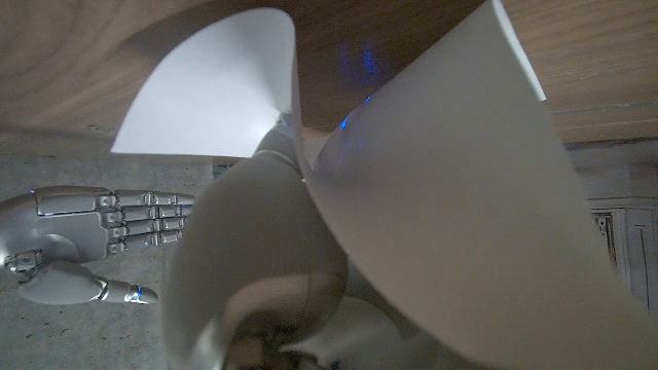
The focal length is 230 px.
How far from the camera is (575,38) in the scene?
105 millimetres

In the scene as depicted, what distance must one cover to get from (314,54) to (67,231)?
348 millimetres

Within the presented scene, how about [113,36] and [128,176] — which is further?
[128,176]

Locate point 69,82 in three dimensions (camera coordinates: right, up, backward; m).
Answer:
(-0.153, 0.060, -0.137)

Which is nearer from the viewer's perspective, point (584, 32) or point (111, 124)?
point (584, 32)

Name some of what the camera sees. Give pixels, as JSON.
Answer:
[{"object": "paper", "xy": [451, 206]}]

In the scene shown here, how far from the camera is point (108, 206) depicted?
0.30m

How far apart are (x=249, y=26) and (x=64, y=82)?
0.439 ft

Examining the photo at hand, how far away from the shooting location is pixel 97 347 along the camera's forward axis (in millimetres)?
614

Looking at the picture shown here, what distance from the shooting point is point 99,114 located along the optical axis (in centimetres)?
19.6

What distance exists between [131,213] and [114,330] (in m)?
0.57

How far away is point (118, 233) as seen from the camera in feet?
1.01

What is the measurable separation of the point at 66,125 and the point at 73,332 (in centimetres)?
64.1

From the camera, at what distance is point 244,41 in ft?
0.33

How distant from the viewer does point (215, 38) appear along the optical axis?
0.323 ft

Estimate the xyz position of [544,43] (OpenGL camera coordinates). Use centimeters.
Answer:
(10.3, 6.4, -10.8)

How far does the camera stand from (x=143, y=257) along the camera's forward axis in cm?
71.7
